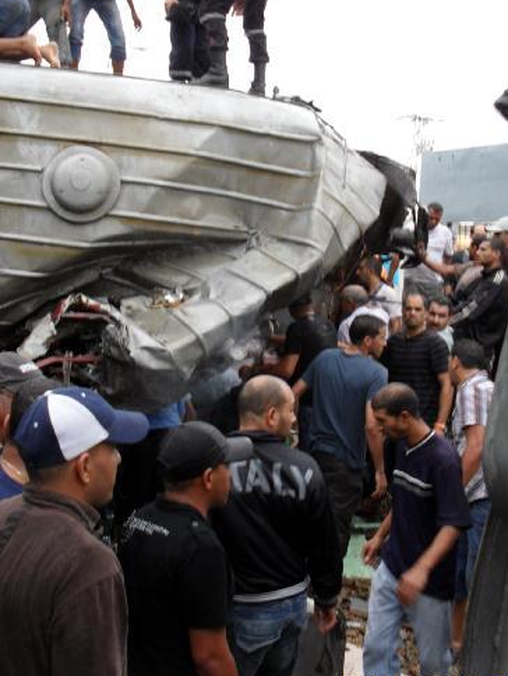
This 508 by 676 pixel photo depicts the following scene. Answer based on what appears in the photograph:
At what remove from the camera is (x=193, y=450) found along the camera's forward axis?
3.39m

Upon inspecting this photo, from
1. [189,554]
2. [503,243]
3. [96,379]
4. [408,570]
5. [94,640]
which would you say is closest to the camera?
[94,640]

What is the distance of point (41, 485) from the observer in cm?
249

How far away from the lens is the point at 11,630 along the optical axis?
225 centimetres

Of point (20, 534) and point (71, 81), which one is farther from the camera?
point (71, 81)

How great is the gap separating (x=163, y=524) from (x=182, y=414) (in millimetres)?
3359

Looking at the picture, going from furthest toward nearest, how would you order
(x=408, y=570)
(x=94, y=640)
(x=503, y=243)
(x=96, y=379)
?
1. (x=503, y=243)
2. (x=96, y=379)
3. (x=408, y=570)
4. (x=94, y=640)

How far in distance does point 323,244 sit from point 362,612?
227 cm

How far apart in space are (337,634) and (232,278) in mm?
2596

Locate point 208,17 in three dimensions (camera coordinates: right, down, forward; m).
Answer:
(-0.30, -2.13, 7.15)

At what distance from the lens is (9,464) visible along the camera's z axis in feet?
10.4

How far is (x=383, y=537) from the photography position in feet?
16.4

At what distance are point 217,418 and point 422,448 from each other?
2.92 meters

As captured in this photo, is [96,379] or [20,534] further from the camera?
[96,379]

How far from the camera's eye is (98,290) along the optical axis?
676 centimetres

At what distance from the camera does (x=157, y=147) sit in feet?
21.7

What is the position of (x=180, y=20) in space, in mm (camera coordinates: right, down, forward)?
(-535, -2321, 7853)

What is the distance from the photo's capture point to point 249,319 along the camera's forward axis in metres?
6.57

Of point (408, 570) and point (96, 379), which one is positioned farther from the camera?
point (96, 379)

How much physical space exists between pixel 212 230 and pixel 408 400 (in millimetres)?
2594

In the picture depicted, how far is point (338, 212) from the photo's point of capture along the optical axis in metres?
7.12

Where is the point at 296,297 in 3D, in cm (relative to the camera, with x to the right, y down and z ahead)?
(27, -26, 692)

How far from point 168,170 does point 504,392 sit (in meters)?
5.14
